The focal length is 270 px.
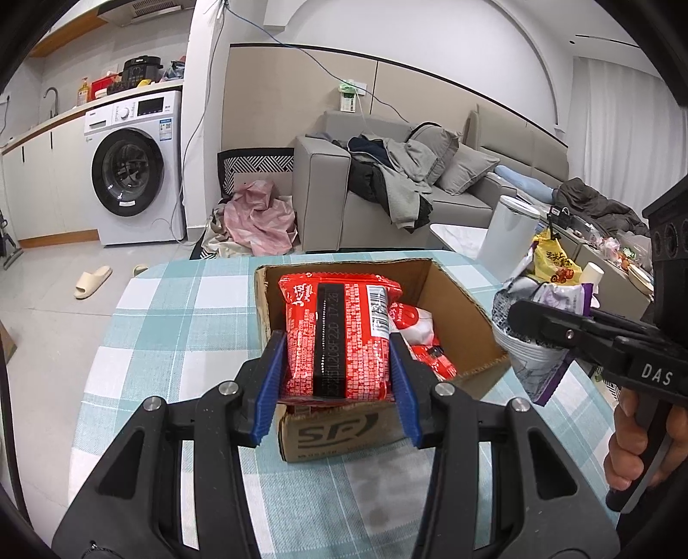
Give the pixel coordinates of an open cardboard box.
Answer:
[344, 430]

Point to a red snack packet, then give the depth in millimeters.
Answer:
(340, 336), 111 millimeters

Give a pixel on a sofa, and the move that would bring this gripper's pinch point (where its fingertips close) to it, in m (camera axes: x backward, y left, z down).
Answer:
[456,209], offset (-1.550, -0.835, -0.457)

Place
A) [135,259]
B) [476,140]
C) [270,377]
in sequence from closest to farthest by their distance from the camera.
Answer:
[270,377], [135,259], [476,140]

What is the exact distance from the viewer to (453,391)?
0.072m

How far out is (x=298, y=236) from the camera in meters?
1.921

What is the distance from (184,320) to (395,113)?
232.0 cm

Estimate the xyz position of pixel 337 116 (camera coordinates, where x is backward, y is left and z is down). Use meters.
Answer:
(-1.887, -0.004, -1.239)

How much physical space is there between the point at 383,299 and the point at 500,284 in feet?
2.203

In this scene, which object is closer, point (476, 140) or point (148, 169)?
point (148, 169)

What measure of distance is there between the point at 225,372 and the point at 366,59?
7.866ft

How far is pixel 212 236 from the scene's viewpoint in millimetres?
1753

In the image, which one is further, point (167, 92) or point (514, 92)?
point (514, 92)

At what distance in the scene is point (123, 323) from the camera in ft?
1.123

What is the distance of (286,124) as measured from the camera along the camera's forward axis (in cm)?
192.7

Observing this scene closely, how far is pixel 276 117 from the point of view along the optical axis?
1874mm

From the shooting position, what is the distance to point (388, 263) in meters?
0.351

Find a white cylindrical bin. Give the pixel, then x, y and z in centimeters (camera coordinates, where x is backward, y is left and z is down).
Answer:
(507, 232), at (-76.7, -58.3, -12.8)

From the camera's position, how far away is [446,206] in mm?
1657

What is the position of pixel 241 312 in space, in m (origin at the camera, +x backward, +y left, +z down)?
(-0.424, 0.161, 0.072)

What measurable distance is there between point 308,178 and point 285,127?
2.643ft

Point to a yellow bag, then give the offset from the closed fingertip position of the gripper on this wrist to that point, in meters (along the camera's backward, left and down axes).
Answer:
(554,262), offset (-0.716, -0.926, -0.070)
